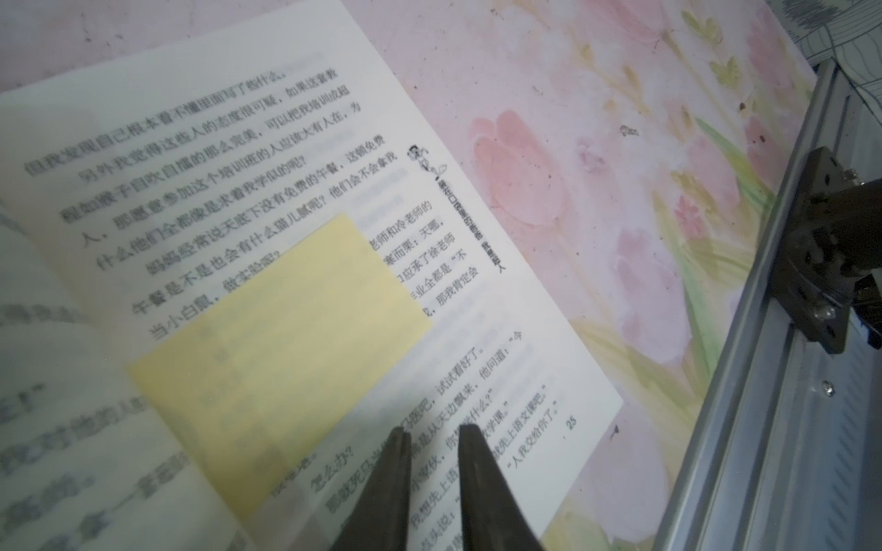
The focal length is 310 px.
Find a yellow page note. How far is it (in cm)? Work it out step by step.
Position in the image: (282, 344)
Edge pixels: (234, 290), (337, 423)
Apparent size = sqrt((337 - 234)^2 + (423 - 290)^2) = 168 px
Real size: about 5.4 cm
Depth = focal length * real size / apparent size = 310 * 5.4 / 168 = 10.0 cm
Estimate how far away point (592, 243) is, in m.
0.167
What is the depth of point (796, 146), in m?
0.285
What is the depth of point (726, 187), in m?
0.227
